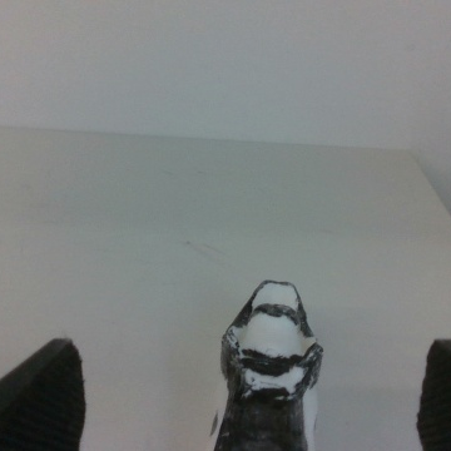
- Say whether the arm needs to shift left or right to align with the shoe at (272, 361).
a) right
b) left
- a
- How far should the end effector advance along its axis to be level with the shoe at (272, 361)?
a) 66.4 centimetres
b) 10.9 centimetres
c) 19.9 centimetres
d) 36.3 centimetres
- b
